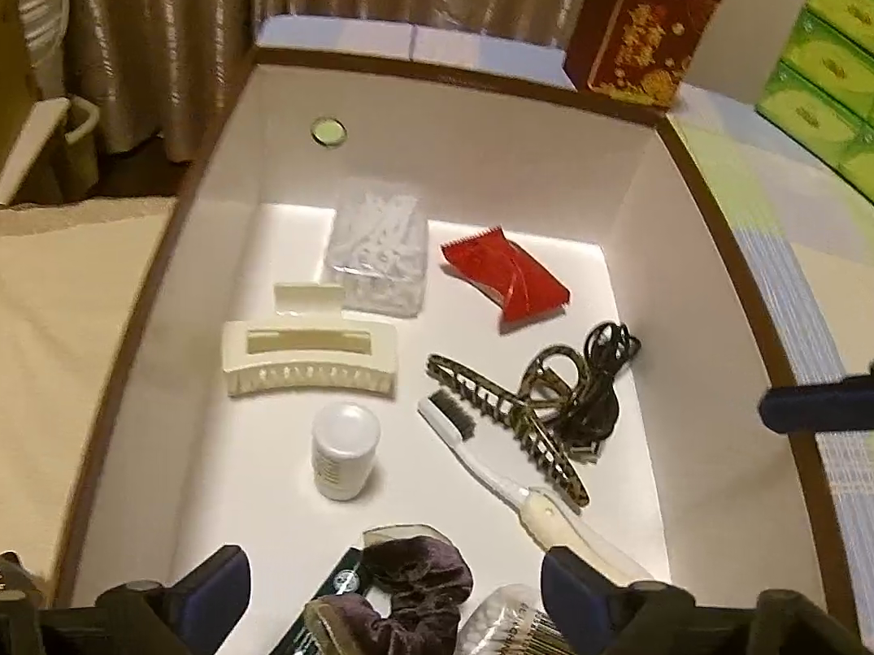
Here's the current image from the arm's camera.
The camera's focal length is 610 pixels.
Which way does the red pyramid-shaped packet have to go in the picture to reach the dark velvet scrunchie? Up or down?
down

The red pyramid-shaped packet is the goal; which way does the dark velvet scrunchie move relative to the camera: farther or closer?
farther

